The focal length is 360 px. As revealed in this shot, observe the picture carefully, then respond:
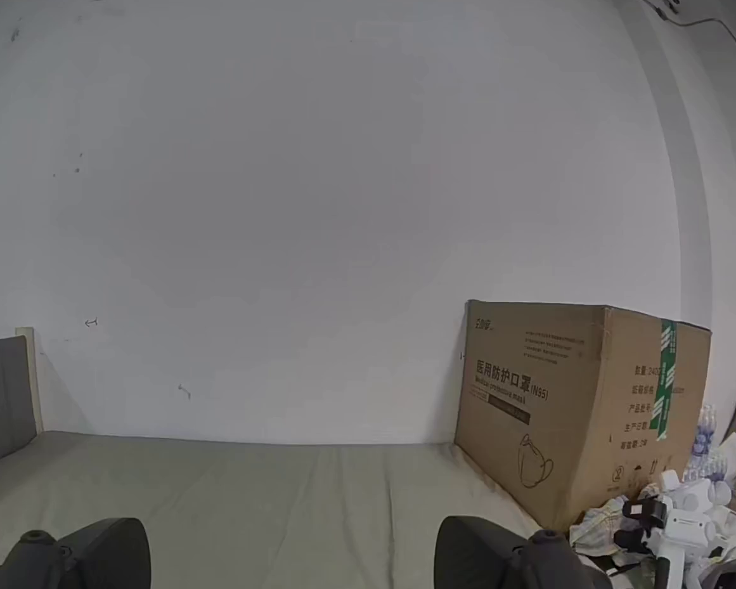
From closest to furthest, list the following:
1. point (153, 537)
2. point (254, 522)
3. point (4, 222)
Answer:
point (153, 537) → point (254, 522) → point (4, 222)

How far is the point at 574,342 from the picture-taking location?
0.707m

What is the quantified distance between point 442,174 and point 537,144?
465 mm

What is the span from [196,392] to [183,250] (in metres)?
0.446

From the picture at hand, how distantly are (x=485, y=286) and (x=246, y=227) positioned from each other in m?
0.800

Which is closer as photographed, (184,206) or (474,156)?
(184,206)

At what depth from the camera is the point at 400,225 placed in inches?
45.33

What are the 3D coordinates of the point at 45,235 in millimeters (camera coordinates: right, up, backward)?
(-1064, 269, -884)

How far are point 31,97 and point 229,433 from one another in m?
1.550

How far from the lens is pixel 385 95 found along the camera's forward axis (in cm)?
115.2

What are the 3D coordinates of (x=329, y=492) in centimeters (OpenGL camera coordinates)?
(-7.8, -46.3, -75.6)

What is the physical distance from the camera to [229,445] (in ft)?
3.171

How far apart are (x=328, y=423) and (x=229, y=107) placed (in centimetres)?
108.3

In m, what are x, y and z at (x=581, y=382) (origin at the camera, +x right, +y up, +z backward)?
(0.455, -0.157, -0.668)

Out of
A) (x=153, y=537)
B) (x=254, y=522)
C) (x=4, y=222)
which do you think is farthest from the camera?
(x=4, y=222)

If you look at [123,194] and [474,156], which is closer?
[123,194]

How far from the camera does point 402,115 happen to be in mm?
1161

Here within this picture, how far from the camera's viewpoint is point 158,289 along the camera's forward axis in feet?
3.207

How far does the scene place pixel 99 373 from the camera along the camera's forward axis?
917mm

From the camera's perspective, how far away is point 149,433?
94.7 cm

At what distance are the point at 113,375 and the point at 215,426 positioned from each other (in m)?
0.387

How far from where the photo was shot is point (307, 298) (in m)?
1.082
